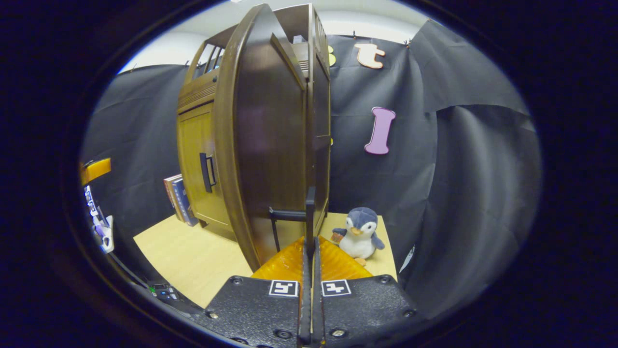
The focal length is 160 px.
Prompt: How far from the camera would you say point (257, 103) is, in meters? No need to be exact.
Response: 0.11 meters.

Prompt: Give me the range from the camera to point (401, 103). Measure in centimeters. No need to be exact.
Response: 67 centimeters.

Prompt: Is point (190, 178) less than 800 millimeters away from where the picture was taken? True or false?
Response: True.

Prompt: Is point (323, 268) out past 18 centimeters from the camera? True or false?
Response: False.

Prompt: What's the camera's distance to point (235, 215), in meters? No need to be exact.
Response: 0.09 meters.

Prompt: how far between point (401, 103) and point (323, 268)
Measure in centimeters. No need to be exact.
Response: 96 centimeters.

